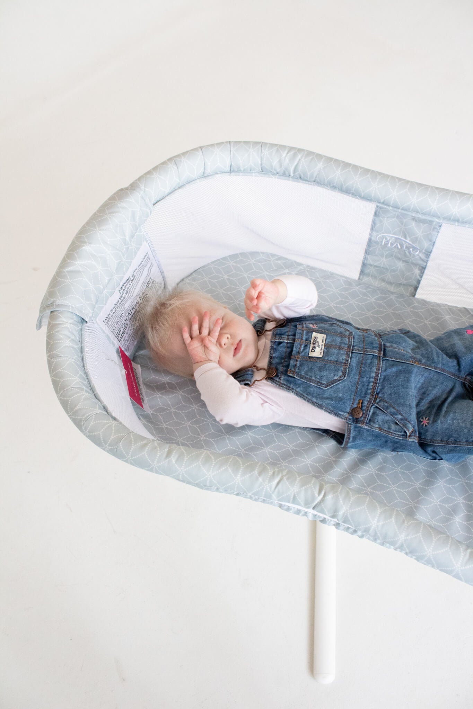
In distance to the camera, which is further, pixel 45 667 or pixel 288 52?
pixel 288 52

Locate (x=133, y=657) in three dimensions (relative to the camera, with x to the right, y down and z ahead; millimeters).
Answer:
(-229, 674, 1146)

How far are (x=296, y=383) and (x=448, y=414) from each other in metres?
0.29

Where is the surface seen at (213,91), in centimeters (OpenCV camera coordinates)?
(-9, -97, 190)

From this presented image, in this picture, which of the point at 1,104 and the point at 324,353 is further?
the point at 1,104

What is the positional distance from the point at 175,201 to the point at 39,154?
1.03 metres

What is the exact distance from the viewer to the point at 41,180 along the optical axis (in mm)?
1764

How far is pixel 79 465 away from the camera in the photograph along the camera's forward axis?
1.34 meters

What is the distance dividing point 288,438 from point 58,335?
49 centimetres

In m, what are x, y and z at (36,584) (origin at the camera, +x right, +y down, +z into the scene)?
(-0.47, 0.55, 1.23)

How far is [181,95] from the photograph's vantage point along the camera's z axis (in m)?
1.90

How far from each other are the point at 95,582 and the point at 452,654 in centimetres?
82

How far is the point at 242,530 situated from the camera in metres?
1.26

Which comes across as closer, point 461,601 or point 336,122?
point 461,601

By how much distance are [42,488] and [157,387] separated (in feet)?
1.54

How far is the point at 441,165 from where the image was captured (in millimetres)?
1708

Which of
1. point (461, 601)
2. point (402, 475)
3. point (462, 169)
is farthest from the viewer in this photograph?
point (462, 169)

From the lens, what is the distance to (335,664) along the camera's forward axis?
112 centimetres

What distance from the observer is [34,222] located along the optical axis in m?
1.69

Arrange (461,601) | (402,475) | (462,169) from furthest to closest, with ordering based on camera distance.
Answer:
(462,169), (461,601), (402,475)

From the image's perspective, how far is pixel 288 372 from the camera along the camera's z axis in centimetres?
104

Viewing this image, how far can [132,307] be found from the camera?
1.07 metres

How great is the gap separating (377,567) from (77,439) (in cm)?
82
